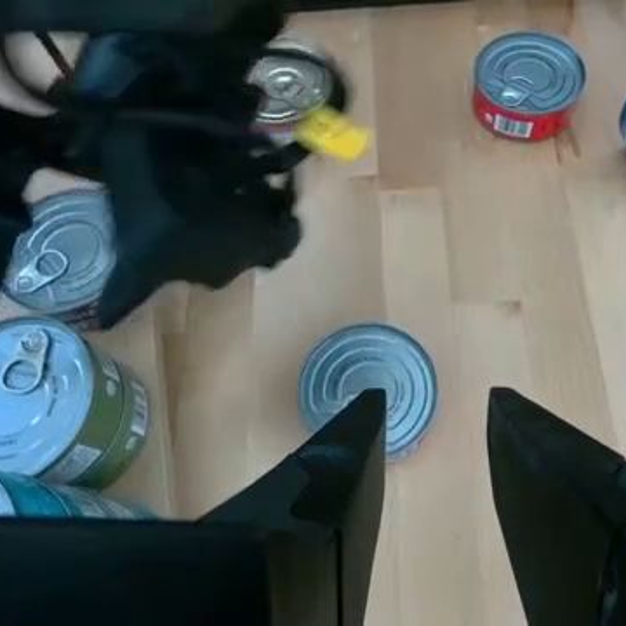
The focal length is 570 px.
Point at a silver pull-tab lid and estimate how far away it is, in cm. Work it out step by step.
Pixel: (23, 372)
Edge pixels: (12, 392), (47, 334)
Apparent span = √((47 − 12)² + (392 − 334)²) = 68 px
Real span ≈ 3.1 cm
Distance from the camera = focal length × real span ÷ apparent span = 570 × 3.1 ÷ 68 = 26.0 cm
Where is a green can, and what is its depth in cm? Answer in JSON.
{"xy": [35, 407], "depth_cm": 26.4}
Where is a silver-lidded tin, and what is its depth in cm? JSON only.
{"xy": [61, 261], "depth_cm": 32.9}
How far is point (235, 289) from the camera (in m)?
0.40
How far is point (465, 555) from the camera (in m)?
0.33
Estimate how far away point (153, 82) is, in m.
0.20
